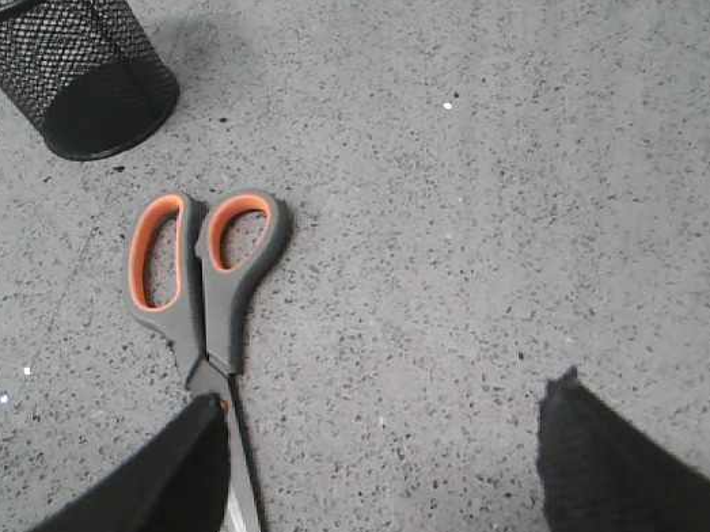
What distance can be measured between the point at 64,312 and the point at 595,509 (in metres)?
0.289

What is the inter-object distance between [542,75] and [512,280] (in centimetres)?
12.6

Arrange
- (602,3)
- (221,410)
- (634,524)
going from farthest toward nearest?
(602,3) → (221,410) → (634,524)

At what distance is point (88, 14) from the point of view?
335 mm

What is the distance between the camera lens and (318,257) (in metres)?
0.307

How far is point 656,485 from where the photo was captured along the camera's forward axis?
0.078m

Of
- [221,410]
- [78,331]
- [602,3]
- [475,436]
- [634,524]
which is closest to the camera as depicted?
[634,524]

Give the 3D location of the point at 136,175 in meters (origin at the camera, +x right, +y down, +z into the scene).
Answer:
(-0.118, -0.049, 0.368)

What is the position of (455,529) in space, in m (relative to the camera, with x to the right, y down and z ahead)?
(0.034, 0.090, 0.228)

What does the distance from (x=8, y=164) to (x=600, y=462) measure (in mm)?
397

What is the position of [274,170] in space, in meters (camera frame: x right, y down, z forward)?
(-0.041, -0.050, 0.346)

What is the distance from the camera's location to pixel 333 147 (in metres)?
0.346

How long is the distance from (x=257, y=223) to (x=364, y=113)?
0.280ft

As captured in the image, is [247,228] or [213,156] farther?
[213,156]

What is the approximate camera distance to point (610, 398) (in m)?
0.239

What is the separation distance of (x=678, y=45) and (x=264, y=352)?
0.831ft

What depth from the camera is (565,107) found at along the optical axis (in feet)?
1.058

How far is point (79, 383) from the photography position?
0.299m

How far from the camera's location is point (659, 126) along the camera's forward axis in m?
0.302

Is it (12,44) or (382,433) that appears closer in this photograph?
(382,433)

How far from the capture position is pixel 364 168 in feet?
1.089

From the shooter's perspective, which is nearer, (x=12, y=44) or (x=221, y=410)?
(x=221, y=410)

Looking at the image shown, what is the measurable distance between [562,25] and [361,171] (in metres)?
0.141
